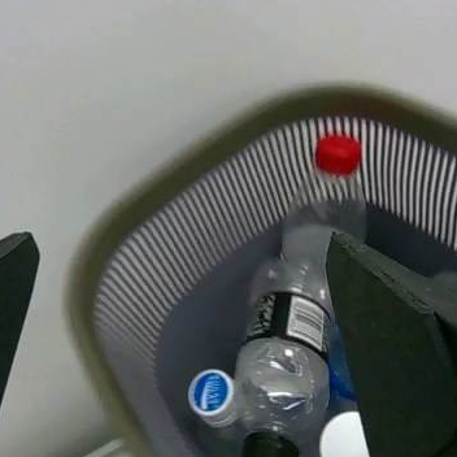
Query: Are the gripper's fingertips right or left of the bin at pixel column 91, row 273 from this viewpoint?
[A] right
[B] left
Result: A
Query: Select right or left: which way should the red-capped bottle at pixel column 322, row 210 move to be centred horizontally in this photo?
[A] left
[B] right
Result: A
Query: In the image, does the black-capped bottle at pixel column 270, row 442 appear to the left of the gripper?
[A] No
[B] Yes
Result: A
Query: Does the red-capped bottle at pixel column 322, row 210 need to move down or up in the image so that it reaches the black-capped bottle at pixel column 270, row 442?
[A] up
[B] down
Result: B
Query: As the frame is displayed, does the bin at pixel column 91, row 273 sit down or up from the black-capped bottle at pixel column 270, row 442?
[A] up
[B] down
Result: A
